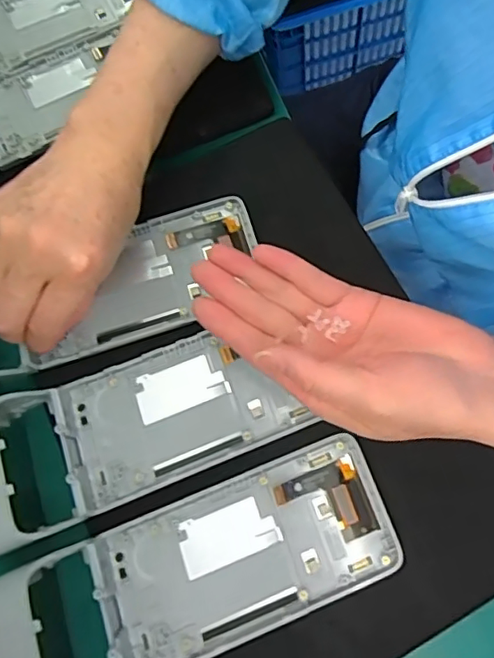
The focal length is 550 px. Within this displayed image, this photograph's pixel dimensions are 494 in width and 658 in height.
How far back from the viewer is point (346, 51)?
926 millimetres

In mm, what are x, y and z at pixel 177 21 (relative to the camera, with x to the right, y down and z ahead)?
(-46, -200, 337)

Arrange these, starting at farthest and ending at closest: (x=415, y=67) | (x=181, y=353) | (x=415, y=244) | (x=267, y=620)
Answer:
(x=415, y=244) → (x=181, y=353) → (x=267, y=620) → (x=415, y=67)

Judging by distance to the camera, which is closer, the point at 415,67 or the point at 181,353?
the point at 415,67

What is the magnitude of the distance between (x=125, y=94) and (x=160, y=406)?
0.200 meters

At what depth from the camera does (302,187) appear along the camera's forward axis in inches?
16.14

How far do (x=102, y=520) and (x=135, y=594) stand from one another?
0.146 feet

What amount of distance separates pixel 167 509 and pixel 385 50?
3.014 feet

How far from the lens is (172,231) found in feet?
1.297

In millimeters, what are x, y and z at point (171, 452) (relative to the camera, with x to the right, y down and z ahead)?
(-45, 73, 364)

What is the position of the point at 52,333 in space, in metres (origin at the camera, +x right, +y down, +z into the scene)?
(-0.113, 0.000, 0.339)

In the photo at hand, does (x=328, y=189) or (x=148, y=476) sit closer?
(x=148, y=476)

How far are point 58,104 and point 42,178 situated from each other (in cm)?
13.5

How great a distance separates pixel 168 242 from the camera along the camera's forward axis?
0.391 meters

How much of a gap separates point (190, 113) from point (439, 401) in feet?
0.921

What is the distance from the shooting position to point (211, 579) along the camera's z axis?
0.348m

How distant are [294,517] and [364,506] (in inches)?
1.67

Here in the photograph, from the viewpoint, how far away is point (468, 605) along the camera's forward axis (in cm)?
33.5

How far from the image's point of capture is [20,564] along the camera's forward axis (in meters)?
0.337

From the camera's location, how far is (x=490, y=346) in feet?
0.990

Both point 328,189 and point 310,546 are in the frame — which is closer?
point 310,546

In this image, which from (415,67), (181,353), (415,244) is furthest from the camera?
(415,244)

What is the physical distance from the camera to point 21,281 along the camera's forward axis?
0.310 m
